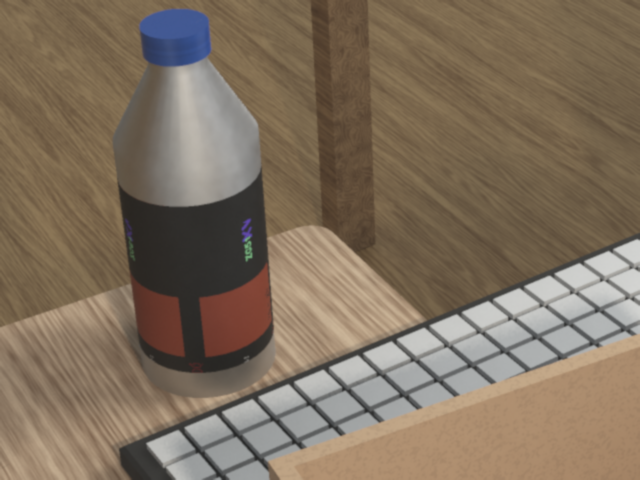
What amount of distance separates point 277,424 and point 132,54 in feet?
7.196

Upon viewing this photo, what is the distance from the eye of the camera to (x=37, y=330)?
2.673 feet

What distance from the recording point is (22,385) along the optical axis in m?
0.777

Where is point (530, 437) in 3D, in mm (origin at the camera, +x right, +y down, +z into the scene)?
(76, 71, 582)

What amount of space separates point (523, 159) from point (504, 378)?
1773 mm

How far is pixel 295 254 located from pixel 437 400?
0.164 m

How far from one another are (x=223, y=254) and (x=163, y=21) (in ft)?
0.352

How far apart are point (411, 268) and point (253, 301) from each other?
59.49 inches

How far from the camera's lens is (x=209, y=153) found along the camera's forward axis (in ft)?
2.285

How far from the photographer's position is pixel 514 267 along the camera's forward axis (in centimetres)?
224.0

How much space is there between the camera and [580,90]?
266.5cm

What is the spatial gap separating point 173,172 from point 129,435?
130 mm

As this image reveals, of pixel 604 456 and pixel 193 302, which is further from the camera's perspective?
pixel 193 302

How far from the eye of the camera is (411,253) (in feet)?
7.485

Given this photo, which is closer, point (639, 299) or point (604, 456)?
point (604, 456)

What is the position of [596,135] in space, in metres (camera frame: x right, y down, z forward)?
(0.435, -0.165, 2.538)

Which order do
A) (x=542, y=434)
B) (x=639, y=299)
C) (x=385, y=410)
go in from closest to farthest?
(x=542, y=434) → (x=385, y=410) → (x=639, y=299)

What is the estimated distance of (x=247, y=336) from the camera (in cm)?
75.3

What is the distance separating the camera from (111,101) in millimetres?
2708

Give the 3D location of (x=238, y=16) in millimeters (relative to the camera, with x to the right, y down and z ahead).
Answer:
(-150, -411, 2965)

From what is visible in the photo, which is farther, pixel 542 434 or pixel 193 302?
pixel 193 302

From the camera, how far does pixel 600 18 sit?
9.476 feet

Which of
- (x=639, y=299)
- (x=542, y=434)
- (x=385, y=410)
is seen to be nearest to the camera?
(x=542, y=434)
